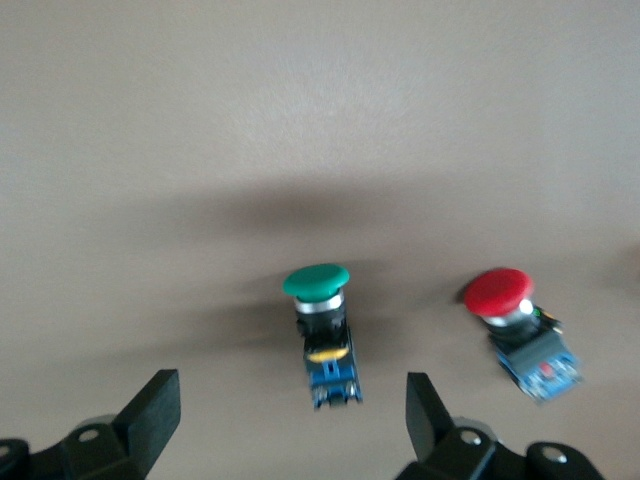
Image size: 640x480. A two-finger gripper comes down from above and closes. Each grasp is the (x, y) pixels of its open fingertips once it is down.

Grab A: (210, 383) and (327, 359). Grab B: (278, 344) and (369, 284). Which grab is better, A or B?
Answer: B

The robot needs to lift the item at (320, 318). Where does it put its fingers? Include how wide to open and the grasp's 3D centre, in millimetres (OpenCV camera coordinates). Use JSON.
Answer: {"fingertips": [[284, 337], [364, 322]], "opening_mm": 51, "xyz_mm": [1, 55, 241]}

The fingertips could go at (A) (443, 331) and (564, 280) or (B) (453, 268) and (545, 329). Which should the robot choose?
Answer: A

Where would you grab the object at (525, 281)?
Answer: [[473, 352], [560, 301]]

